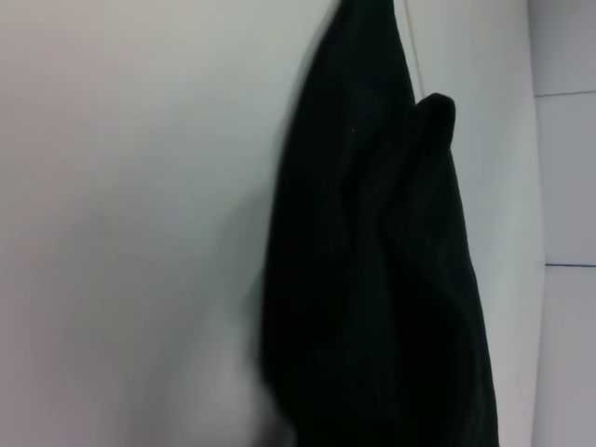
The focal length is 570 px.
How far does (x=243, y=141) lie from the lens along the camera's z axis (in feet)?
0.542

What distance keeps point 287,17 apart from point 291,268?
0.083 meters

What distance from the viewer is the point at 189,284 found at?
0.476 feet

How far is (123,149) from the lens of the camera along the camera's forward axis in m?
0.125

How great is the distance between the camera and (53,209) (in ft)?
0.359

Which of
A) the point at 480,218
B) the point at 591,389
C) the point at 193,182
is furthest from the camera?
the point at 591,389

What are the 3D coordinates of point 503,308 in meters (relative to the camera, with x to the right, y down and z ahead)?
(0.236, 0.091, 0.638)

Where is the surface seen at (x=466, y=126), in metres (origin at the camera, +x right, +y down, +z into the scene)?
(0.136, -0.079, 0.446)

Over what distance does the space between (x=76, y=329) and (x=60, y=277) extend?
1.2 centimetres

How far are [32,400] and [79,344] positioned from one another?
1.4cm

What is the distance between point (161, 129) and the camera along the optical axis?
0.135m

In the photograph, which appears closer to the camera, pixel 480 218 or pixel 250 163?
pixel 250 163

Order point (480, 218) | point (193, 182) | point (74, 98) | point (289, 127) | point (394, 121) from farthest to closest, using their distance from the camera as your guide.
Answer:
point (480, 218) > point (394, 121) > point (289, 127) > point (193, 182) > point (74, 98)

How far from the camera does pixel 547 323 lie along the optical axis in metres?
1.082

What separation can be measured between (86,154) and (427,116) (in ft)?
0.629

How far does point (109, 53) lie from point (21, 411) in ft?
0.240

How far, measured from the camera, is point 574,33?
84.2cm

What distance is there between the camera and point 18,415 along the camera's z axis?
4.10 inches

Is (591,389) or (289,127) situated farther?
(591,389)

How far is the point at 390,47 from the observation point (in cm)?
26.0

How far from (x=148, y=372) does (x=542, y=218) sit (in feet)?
3.561

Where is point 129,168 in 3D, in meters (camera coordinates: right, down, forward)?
(-0.036, -0.013, 0.126)

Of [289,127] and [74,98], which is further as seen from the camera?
[289,127]
